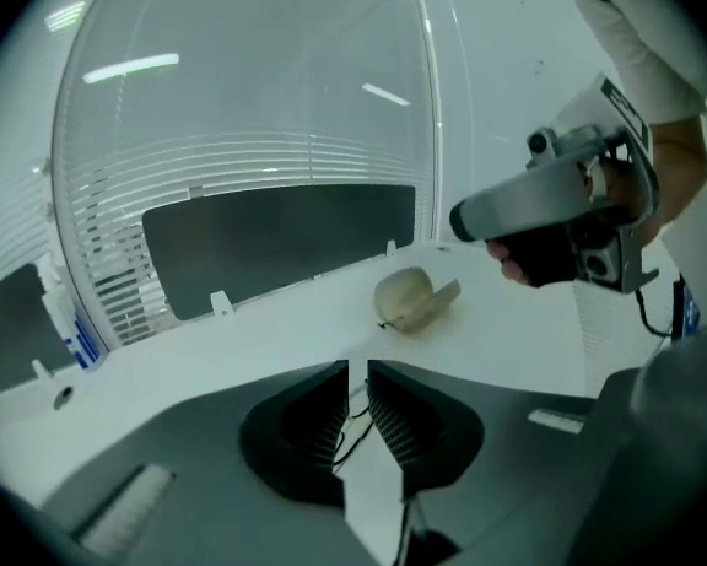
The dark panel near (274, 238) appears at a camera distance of 39.2 centimetres.
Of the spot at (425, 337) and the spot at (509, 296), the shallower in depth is the spot at (425, 337).
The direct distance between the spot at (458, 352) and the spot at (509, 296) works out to 24.4 centimetres.
